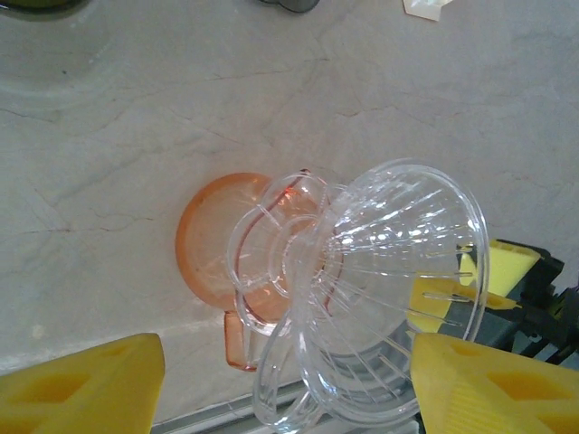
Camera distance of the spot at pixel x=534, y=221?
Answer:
47.8 cm
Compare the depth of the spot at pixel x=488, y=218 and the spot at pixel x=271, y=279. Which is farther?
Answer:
The spot at pixel x=488, y=218
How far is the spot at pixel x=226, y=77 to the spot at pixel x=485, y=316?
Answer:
23.4 cm
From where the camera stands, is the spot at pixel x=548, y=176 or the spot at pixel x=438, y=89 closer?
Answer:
The spot at pixel x=438, y=89
